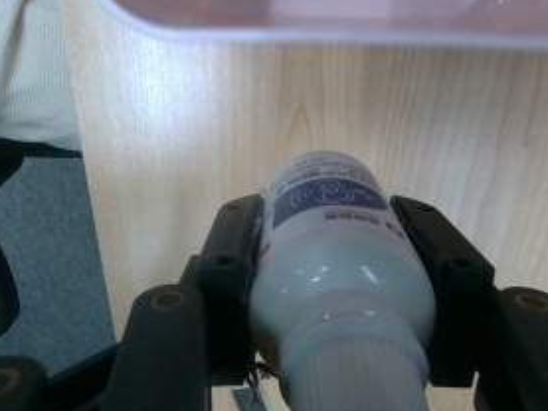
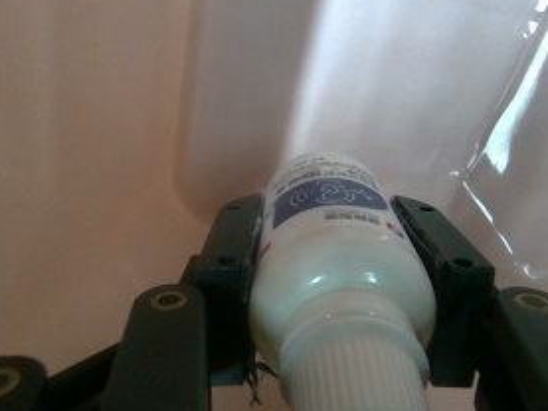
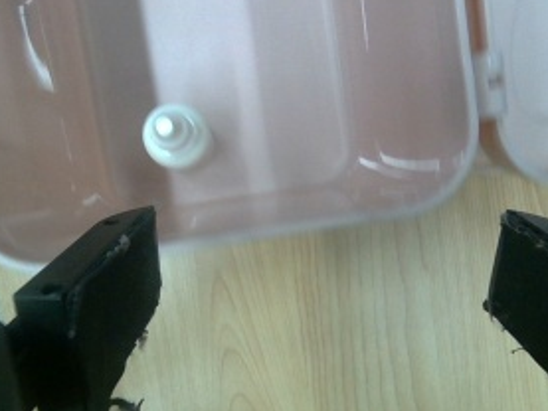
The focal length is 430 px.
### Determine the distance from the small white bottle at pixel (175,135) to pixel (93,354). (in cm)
about 18.3 cm

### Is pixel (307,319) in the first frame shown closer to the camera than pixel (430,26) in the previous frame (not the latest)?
yep

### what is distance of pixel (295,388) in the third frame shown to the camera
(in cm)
about 26.9 cm

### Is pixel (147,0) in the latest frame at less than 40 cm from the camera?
yep

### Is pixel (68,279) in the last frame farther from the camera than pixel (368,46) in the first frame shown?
nope

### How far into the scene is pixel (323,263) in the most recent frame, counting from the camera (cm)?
about 26.4 cm

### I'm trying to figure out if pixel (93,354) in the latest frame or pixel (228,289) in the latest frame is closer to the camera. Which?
pixel (93,354) in the latest frame

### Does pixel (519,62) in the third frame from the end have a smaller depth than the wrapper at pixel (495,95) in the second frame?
nope

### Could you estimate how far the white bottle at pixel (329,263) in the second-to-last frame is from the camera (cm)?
about 7.1 cm

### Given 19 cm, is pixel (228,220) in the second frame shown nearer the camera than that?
yep

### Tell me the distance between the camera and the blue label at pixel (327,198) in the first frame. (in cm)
about 8.4 cm

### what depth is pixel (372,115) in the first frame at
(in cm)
about 23.8 cm

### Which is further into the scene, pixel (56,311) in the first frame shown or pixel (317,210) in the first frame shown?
pixel (56,311) in the first frame shown

